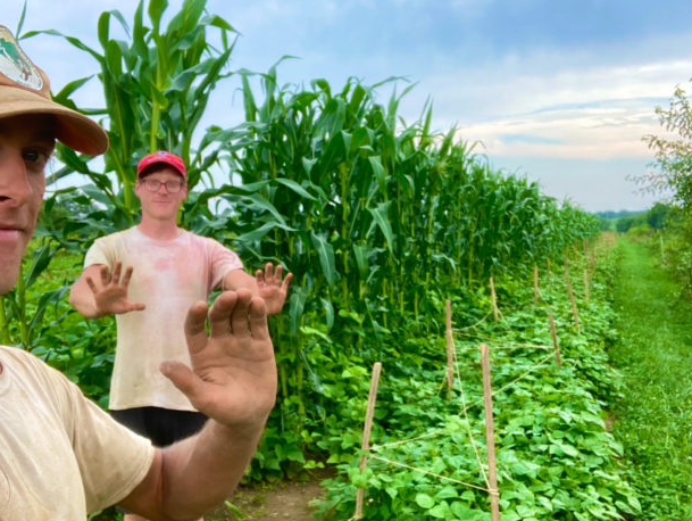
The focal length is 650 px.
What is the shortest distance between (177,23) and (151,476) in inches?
109

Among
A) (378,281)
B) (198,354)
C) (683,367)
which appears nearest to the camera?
(198,354)

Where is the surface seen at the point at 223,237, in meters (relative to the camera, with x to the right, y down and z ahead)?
(-0.70, -0.13, 3.77)

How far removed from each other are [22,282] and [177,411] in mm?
1280

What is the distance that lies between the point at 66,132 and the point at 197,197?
2.49 m

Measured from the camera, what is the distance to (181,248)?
2.87 meters

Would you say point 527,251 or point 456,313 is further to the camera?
point 527,251

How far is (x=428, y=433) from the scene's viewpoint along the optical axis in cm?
376

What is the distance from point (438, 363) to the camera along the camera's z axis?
671 cm

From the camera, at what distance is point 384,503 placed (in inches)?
131

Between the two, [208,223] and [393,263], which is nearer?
[208,223]

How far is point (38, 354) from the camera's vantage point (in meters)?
3.63

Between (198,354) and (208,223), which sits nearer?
(198,354)

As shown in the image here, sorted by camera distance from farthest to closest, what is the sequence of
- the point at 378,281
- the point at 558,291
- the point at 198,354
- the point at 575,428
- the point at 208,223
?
the point at 558,291 > the point at 378,281 > the point at 575,428 > the point at 208,223 > the point at 198,354

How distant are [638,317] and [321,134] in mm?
8461

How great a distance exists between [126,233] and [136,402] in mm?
731

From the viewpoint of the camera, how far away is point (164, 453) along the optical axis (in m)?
1.37

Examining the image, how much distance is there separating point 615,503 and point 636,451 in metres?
1.59

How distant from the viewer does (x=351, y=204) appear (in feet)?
18.5

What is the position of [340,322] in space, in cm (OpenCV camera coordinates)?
(-5, 52, 550)

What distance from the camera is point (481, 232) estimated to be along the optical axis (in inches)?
398

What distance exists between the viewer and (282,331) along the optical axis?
15.1ft

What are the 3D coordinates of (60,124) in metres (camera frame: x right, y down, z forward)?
(-0.47, -0.22, 1.09)
